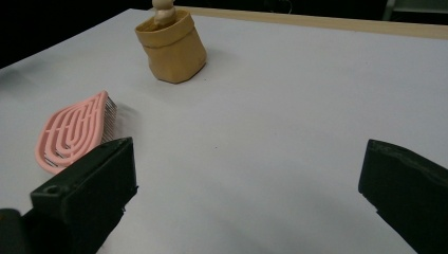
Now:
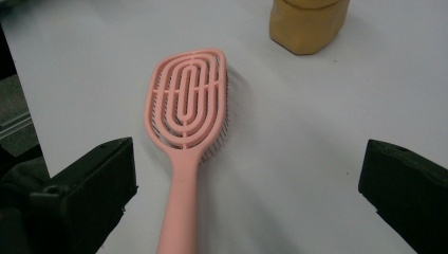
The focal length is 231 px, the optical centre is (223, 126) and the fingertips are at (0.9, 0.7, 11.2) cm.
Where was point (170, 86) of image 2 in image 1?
[62, 124]
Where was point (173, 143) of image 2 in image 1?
[62, 164]
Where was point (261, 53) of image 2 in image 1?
[149, 90]
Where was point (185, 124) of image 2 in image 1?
[72, 146]
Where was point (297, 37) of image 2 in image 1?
[168, 70]
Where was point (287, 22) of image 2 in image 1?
[157, 61]
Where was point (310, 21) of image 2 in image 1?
[169, 55]
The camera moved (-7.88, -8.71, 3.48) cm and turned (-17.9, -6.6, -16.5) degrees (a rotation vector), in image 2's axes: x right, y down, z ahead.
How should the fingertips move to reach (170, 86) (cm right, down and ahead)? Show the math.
In image 1: (62, 124)
Lens distortion: small
With the camera's turn undone = (62, 124) rotated by (17.9, 6.6, 16.5) degrees = (105, 9)
Shift in y = 9 - 86 = -77 px
Pixels from centre = 9 - 126 = -117 px
Depth = (focal length * move down - pixels from centre * move ahead) / shift = (231 * (-8.71) - (-117) * 3.48) / (-77) = (-2012.01 - (-407.16)) / (-77) = -1604.85 / (-77) = 20.8 cm
Right of the camera = (x - centre x) * depth / focal length = (170 - 223) * 20.8 / 231 = -4.8 cm
Down from the camera = (y - centre y) * depth / focal length = (86 - 126) * 20.8 / 231 = -3.6 cm
From the fingertips = (right, down, depth) - fingertips = (-4.8, -3.6, 20.8) - (0.9, 0.7, 11.2) = (-5.7, -4.3, 9.6) cm
Between the fingers? no
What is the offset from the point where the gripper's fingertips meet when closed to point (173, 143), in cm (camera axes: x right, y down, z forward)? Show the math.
In image 1: (62, 164)
Lens distortion: small
With the camera's turn undone = (62, 164) rotated by (17.9, 6.6, 16.5) degrees = (101, 50)
Shift in y = 50 - 143 = -93 px
Pixels from centre = 50 - 126 = -76 px
Depth = (focal length * move down - pixels from centre * move ahead) / shift = (231 * (-8.71) - (-76) * 3.48) / (-93) = (-2012.01 - (-264.48)) / (-93) = -1747.53 / (-93) = 18.8 cm
Right of the camera = (x - centre x) * depth / focal length = (173 - 223) * 18.8 / 231 = -4.1 cm
Down from the camera = (y - centre y) * depth / focal length = (143 - 126) * 18.8 / 231 = 1.4 cm
From the fingertips = (right, down, depth) - fingertips = (-4.1, 1.4, 18.8) - (0.9, 0.7, 11.2) = (-5.0, 0.7, 7.6) cm
Between the fingers? no
